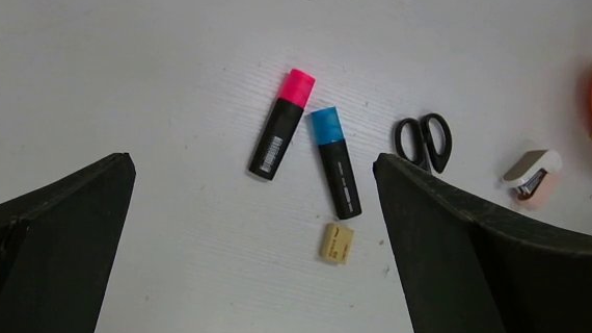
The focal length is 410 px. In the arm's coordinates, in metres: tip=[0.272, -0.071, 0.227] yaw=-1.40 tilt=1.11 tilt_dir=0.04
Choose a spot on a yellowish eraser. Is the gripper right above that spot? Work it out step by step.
Yellowish eraser: pixel (335, 244)
Where the gripper would land: (200, 184)
Offset right in the image ≈ 0.122 m
Offset up in the image ≈ -0.052 m
Image right, in the arm's axes = (cos(yaw), sin(yaw)) = (cos(-1.40), sin(-1.40)) = (0.170, -0.985)
Image up, in the arm's axes = (-sin(yaw), cos(yaw)) = (0.985, 0.170)
Move = offset right × image right + offset up × image up = 0.122 × (0.170, -0.985) + (-0.052) × (0.985, 0.170) = (-0.030, -0.129) m
Goal = tip + move = (0.272, -0.071) + (-0.030, -0.129) = (0.242, -0.200) m
Distance to move = √((-0.030)² + (-0.129)²) = 0.132 m
Lined up (within 0.02 m)? 0.132 ≥ 0.02, so no
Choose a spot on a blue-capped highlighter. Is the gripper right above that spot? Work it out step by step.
Blue-capped highlighter: pixel (333, 176)
Where the gripper would land: (200, 184)
Offset right in the image ≈ 0.121 m
Offset up in the image ≈ 0.008 m
Image right, in the arm's axes = (cos(yaw), sin(yaw)) = (cos(-1.40), sin(-1.40)) = (0.170, -0.985)
Image up, in the arm's axes = (-sin(yaw), cos(yaw)) = (0.985, 0.170)
Move = offset right × image right + offset up × image up = 0.121 × (0.170, -0.985) + 0.008 × (0.985, 0.170) = (0.028, -0.118) m
Goal = tip + move = (0.272, -0.071) + (0.028, -0.118) = (0.300, -0.189) m
Distance to move = √(0.028² + (-0.118)²) = 0.121 m
Lined up (within 0.02 m)? 0.121 ≥ 0.02, so no
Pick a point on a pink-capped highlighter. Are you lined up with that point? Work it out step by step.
Pink-capped highlighter: pixel (281, 124)
Where the gripper would land: (200, 184)
Offset right in the image ≈ 0.070 m
Offset up in the image ≈ 0.054 m
Image right, in the arm's axes = (cos(yaw), sin(yaw)) = (cos(-1.40), sin(-1.40)) = (0.170, -0.985)
Image up, in the arm's axes = (-sin(yaw), cos(yaw)) = (0.985, 0.170)
Move = offset right × image right + offset up × image up = 0.070 × (0.170, -0.985) + 0.054 × (0.985, 0.170) = (0.065, -0.060) m
Goal = tip + move = (0.272, -0.071) + (0.065, -0.060) = (0.337, -0.131) m
Distance to move = √(0.065² + (-0.060)²) = 0.088 m
Lined up (within 0.02 m)? 0.088 ≥ 0.02, so no
